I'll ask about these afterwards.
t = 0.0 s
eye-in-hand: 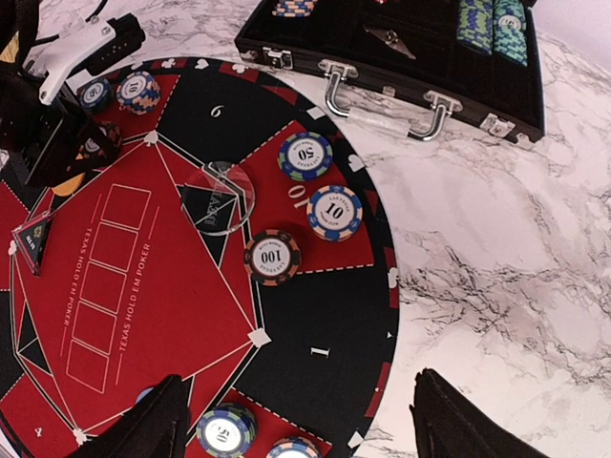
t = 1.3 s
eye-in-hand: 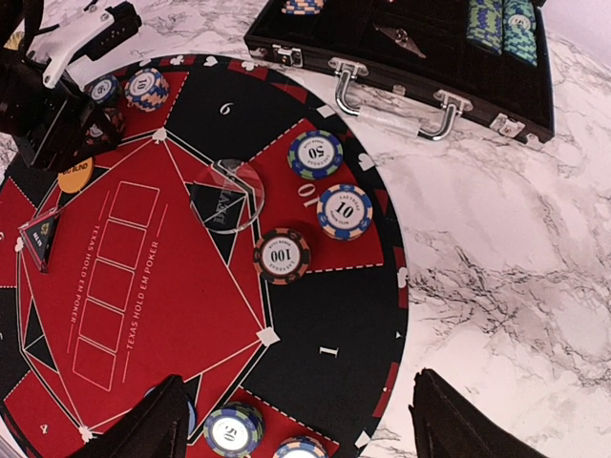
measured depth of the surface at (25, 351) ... 24.1 cm
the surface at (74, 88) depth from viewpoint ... 20.6 cm
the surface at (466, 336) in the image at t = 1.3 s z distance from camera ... 22.3 cm
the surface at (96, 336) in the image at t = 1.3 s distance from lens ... 24.1 cm
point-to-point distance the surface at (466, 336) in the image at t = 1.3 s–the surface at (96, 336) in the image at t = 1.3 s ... 30.7 cm
